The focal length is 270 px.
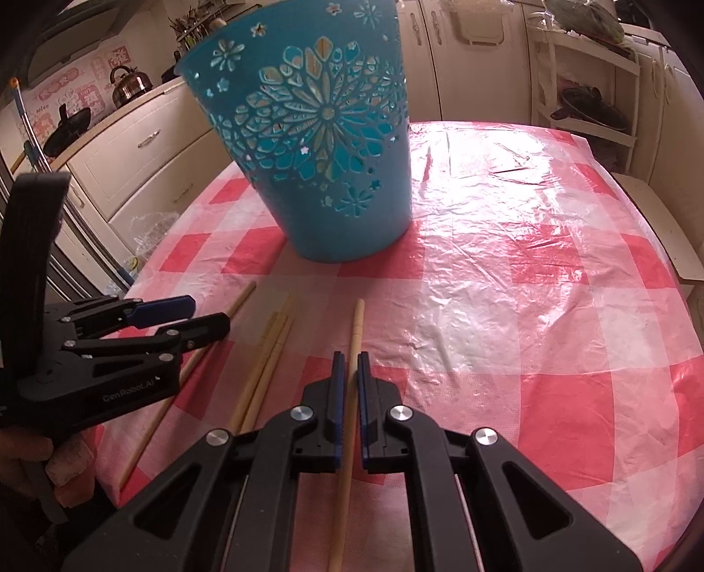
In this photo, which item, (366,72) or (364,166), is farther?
(364,166)

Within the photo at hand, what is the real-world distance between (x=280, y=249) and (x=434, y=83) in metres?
0.984

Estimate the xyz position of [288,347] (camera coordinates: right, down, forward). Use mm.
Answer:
(-36, 30, 150)

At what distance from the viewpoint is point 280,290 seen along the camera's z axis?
18.0cm

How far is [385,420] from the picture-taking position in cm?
7.7

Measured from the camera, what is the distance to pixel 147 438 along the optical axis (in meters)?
0.126

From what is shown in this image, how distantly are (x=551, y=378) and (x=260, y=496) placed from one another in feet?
0.414

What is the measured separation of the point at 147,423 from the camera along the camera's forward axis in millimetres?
134

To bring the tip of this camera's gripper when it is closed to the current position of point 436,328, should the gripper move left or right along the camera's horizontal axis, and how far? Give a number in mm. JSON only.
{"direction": "right", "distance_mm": 43}

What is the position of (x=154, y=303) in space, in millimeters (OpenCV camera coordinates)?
(-138, 6, 152)

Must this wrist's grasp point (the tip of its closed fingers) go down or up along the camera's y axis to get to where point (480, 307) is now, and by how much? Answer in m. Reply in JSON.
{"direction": "up", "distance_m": 0.030}

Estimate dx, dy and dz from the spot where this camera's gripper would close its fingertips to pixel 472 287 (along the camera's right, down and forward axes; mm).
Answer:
(67, -40, 13)

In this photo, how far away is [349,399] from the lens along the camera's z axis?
118 millimetres

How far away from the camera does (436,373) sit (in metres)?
0.119

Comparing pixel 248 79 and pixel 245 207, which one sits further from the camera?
pixel 245 207

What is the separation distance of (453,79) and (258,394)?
3.587 feet

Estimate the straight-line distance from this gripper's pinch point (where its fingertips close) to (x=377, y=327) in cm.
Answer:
2.7

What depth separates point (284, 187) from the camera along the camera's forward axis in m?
0.133

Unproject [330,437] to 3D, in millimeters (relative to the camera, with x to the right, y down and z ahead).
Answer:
(-6, 42, 72)

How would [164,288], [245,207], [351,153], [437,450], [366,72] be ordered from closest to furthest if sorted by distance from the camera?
[437,450], [366,72], [351,153], [164,288], [245,207]

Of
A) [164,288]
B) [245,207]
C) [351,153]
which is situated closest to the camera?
[351,153]

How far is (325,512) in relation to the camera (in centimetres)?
8.9

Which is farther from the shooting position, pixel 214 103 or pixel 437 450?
pixel 214 103

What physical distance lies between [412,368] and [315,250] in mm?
99

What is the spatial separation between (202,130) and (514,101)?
142.0 centimetres

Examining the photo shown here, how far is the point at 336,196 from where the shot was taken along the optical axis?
5.44 inches

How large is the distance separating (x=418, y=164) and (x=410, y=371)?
8.10 inches
